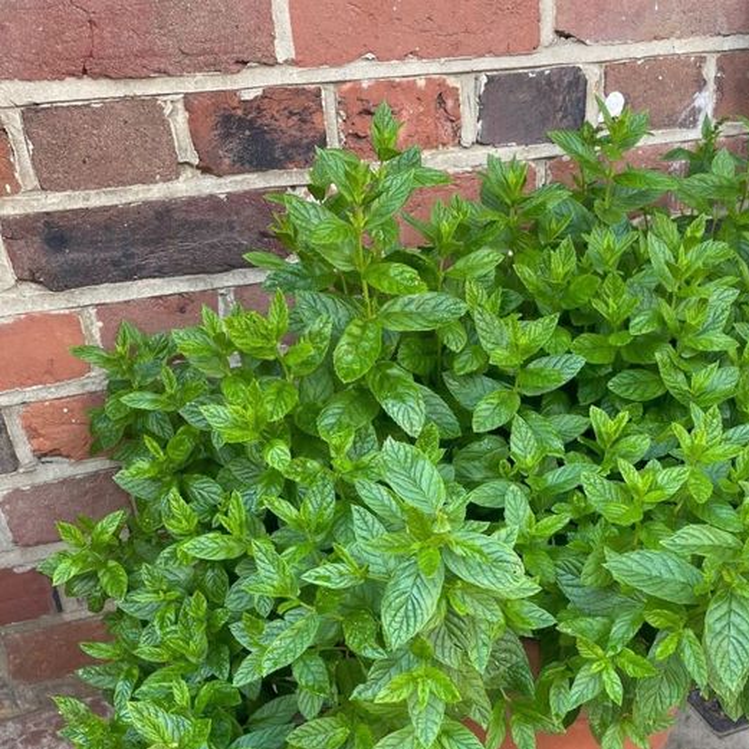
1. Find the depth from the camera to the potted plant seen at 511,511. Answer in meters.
1.111 m.
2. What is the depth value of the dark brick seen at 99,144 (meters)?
1.268 m.
